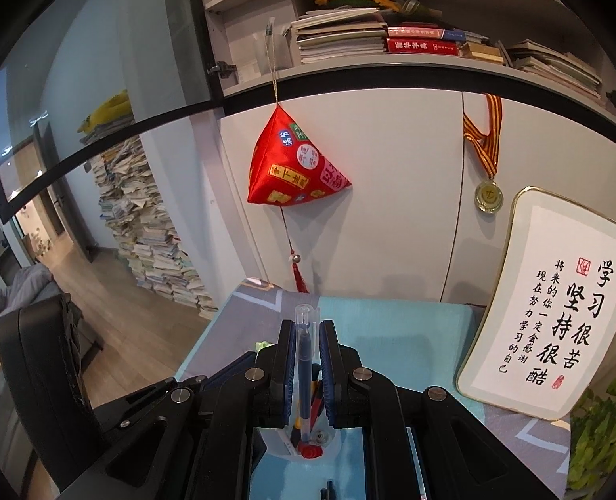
> What's the range from the camera to the medal near (488, 196)?
roughly 36.6 centimeters
> need distance the red fabric ornament near (293, 168) to pixel (194, 350)
roughly 33.8 centimeters
> Any idea how far the medal near (488, 196) is from pixel (481, 217)?
roughly 5.8 centimeters
> Depth-wise, which is further back, pixel (242, 93) or pixel (228, 253)?
pixel (228, 253)
> Estimate depth: the red fabric ornament near (293, 168).
roughly 38.6 centimeters
